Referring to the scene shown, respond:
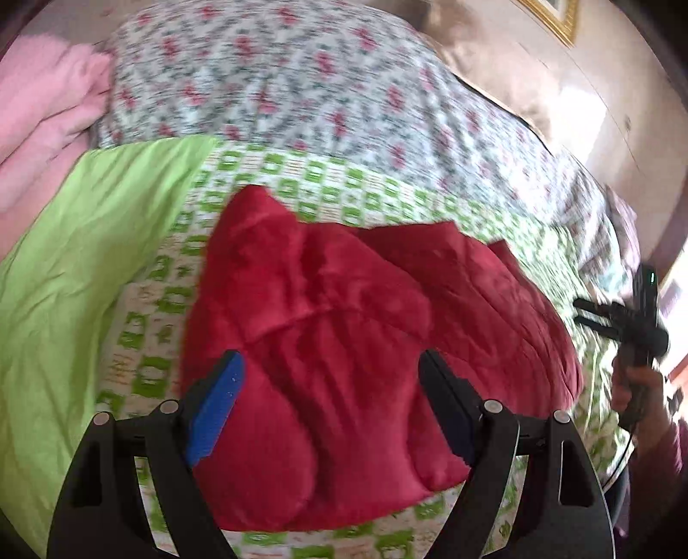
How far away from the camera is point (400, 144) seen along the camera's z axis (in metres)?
0.479

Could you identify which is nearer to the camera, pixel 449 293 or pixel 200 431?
pixel 200 431

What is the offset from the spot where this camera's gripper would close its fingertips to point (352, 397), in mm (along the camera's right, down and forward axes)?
(15, 44, 35)

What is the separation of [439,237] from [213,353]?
270 millimetres

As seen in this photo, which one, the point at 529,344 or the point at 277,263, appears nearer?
the point at 277,263

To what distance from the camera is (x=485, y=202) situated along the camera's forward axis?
1.936 ft

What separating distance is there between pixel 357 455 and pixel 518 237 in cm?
69.3

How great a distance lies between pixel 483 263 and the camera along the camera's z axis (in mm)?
305

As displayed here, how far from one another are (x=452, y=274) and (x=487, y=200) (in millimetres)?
477

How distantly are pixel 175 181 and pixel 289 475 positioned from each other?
442mm

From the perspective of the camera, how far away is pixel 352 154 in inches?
19.27

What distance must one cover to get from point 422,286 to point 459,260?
71 millimetres

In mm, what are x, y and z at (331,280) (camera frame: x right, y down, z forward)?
(0, -1, 227)

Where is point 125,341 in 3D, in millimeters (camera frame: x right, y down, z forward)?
(-219, 64, 214)

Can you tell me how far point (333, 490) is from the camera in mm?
130

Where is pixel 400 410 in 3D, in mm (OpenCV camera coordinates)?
(48, 90, 165)

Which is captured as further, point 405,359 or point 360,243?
point 360,243

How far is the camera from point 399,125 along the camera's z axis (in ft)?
1.462

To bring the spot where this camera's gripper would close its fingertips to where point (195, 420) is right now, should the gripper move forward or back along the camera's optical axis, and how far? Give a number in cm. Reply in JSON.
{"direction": "back", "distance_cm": 6.5}

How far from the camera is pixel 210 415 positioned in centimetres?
7.5

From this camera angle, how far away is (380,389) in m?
0.172

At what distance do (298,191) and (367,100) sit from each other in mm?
218

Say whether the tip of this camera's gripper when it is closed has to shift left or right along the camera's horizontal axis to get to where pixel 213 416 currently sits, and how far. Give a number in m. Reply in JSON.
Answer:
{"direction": "left", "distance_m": 0.040}

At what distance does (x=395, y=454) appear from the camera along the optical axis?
0.146 m

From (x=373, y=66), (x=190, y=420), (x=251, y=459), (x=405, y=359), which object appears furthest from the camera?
(x=373, y=66)

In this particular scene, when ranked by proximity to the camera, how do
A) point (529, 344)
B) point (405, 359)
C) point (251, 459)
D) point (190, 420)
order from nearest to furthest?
point (190, 420), point (251, 459), point (405, 359), point (529, 344)

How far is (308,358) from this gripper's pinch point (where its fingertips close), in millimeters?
51
